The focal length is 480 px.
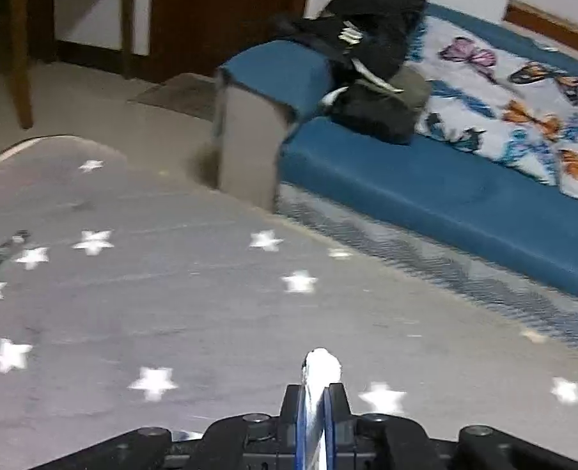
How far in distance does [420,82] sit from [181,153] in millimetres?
957

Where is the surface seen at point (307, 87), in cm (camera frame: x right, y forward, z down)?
(4.5, 118.3, -38.0)

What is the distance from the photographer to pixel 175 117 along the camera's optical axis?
2.09 m

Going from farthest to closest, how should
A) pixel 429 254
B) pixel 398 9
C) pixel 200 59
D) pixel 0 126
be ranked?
pixel 200 59 → pixel 0 126 → pixel 398 9 → pixel 429 254

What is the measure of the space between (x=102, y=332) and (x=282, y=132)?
976 millimetres

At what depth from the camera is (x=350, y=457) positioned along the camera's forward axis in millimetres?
92

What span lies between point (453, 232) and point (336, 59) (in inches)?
22.83

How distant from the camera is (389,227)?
1090mm

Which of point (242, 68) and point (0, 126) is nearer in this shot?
point (242, 68)

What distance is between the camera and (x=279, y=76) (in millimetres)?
1165

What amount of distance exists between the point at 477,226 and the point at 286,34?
0.77m

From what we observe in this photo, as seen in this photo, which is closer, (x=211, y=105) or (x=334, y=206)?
(x=334, y=206)

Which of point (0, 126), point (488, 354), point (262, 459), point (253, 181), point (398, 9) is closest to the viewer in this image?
point (262, 459)

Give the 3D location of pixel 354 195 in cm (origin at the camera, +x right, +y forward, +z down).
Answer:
(15.4, 111.4, -9.3)

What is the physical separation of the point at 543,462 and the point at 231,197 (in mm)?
360

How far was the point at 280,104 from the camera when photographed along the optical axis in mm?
1158

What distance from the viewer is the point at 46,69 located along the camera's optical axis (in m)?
2.58

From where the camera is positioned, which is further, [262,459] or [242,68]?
[242,68]

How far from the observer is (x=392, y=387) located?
27.0 centimetres

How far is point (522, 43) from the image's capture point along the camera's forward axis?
139.2 centimetres

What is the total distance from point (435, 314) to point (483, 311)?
0.142 feet

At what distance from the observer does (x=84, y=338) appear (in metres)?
0.27

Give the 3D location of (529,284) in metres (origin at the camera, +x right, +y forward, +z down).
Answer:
(0.549, 0.987, 0.106)
